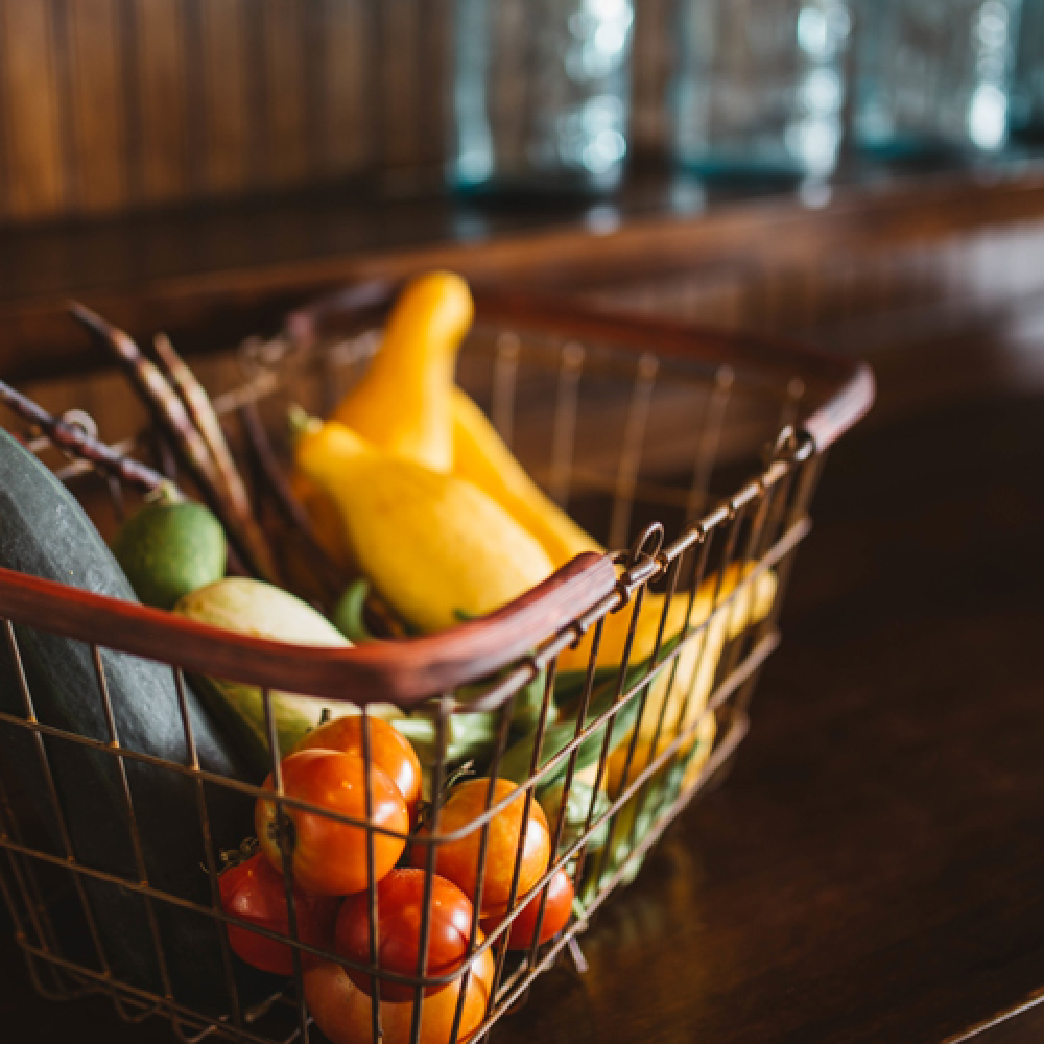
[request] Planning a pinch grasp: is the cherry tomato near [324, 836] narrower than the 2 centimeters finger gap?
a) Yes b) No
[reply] b) No
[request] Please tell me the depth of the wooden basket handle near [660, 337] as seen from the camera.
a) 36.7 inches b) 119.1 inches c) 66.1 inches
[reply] a) 36.7 inches
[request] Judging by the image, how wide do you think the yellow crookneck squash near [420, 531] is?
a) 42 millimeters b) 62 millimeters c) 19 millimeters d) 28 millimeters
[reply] b) 62 millimeters
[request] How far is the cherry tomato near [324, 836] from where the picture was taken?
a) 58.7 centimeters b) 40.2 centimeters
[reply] a) 58.7 centimeters
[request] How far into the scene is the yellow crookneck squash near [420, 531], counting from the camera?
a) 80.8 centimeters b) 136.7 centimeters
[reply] a) 80.8 centimeters
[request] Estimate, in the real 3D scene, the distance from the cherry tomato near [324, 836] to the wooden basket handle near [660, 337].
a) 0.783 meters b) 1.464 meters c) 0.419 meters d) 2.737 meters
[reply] c) 0.419 meters
